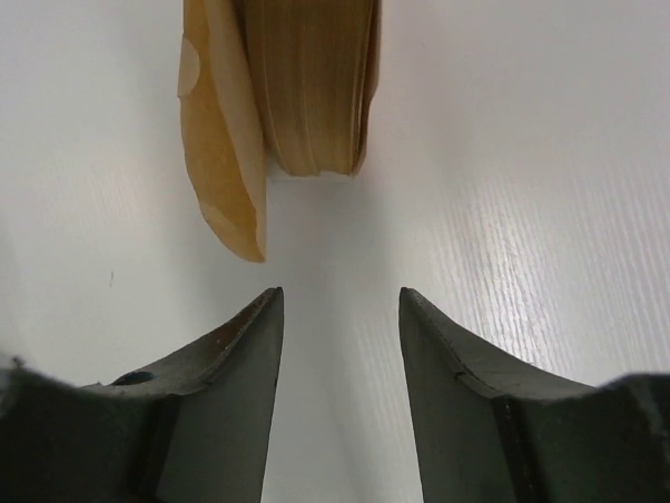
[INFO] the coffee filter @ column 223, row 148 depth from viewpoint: 0.160 m
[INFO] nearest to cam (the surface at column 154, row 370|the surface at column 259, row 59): the surface at column 154, row 370
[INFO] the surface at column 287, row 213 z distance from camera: 0.267 m
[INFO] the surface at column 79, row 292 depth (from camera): 0.297 m
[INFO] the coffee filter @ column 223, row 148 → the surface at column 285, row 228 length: 0.111 m
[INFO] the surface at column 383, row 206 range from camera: 0.257 m
